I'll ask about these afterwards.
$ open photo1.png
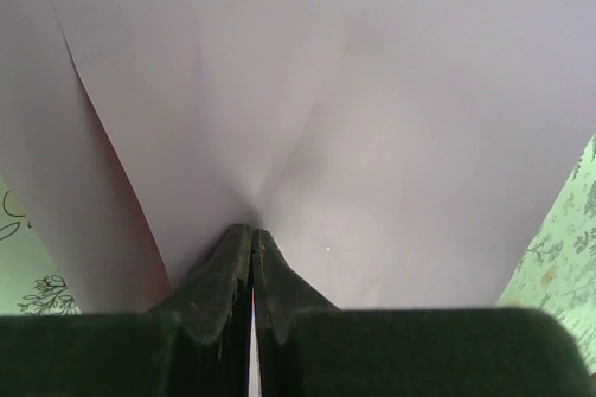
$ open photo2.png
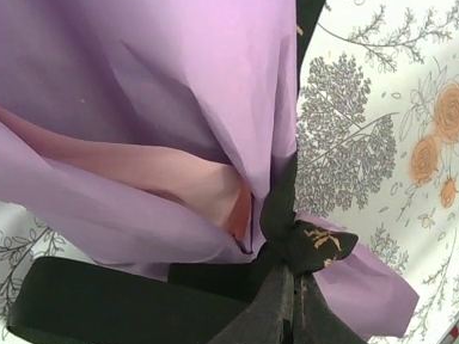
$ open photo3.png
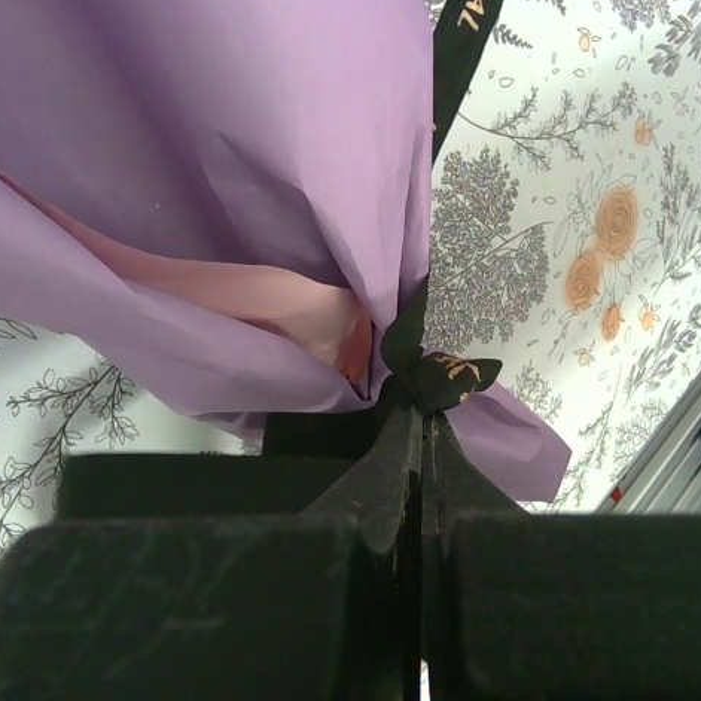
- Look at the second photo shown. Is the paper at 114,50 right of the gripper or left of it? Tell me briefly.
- Hmm, left.
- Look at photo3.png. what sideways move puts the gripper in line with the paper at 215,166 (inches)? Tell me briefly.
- Best guess: 1.9 inches to the left.
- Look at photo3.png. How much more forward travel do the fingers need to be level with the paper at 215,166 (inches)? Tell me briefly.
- 1.3 inches forward.
